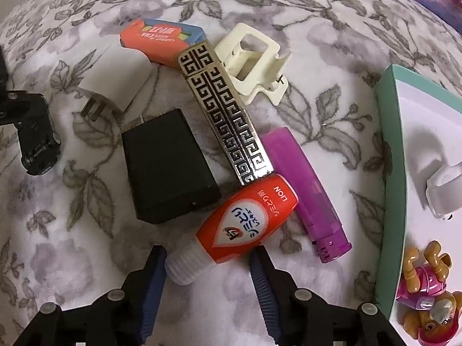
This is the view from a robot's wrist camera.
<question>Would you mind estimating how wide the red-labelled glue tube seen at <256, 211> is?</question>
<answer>About 2.5 centimeters.</answer>
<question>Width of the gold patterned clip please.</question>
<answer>About 1.9 centimeters.</answer>
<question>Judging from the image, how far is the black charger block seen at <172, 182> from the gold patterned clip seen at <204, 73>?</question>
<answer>About 5.6 centimeters.</answer>
